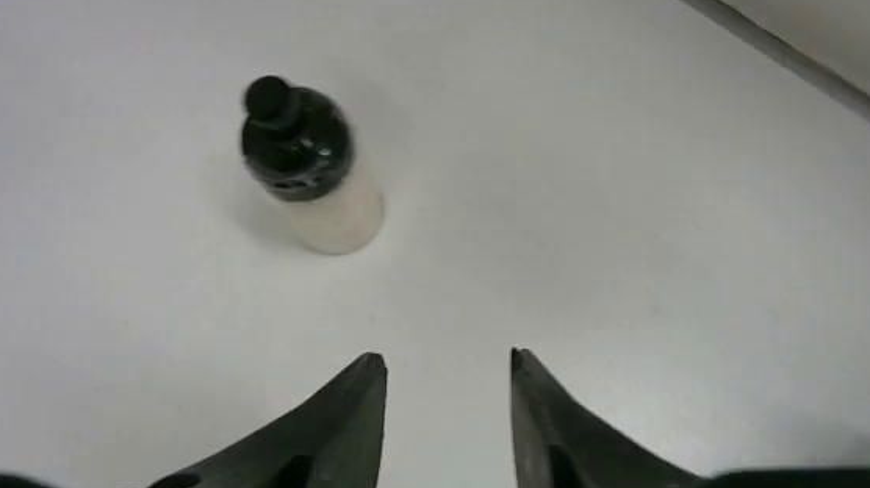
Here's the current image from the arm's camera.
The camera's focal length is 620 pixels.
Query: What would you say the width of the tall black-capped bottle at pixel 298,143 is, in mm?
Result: The width of the tall black-capped bottle at pixel 298,143 is 50 mm.
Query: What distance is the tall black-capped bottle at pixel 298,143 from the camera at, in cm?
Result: The tall black-capped bottle at pixel 298,143 appears at a camera distance of 30.6 cm.
